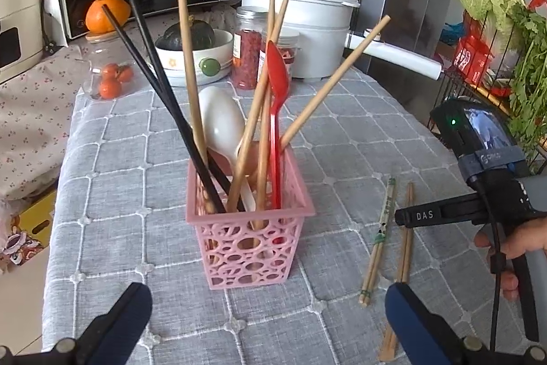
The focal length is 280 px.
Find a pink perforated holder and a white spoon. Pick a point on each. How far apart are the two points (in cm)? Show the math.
Pink perforated holder: pixel (240, 256), depth ≈ 19.6 cm
White spoon: pixel (223, 121), depth ≈ 18.5 cm
Gap in the image plane ≈ 9.5 cm
Depth gap = 19.6 - 18.5 = 1.1 cm
Distance = √(gap in the image plane² + depth gap²) = √(9.5² + 1.1²) = 9.6 cm
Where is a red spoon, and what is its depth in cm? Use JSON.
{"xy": [275, 63], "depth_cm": 16.4}
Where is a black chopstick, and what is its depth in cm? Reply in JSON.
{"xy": [203, 172], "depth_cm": 17.8}
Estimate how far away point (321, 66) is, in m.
0.469
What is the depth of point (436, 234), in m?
0.279
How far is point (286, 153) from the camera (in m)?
0.200
